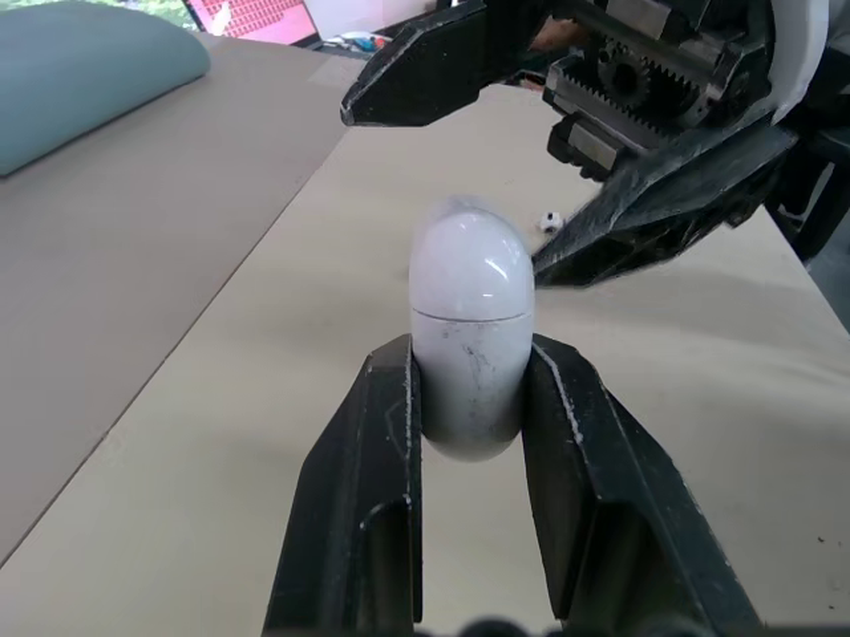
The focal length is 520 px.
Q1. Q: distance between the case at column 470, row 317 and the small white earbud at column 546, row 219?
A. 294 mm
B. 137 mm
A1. A. 294 mm

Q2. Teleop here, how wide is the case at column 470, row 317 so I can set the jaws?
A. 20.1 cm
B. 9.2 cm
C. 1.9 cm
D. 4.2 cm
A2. C. 1.9 cm

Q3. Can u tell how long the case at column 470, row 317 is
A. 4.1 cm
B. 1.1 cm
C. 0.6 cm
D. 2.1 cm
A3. A. 4.1 cm

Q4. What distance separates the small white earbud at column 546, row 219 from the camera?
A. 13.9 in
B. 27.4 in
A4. A. 13.9 in

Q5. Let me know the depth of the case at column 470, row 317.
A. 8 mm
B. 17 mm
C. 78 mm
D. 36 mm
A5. C. 78 mm

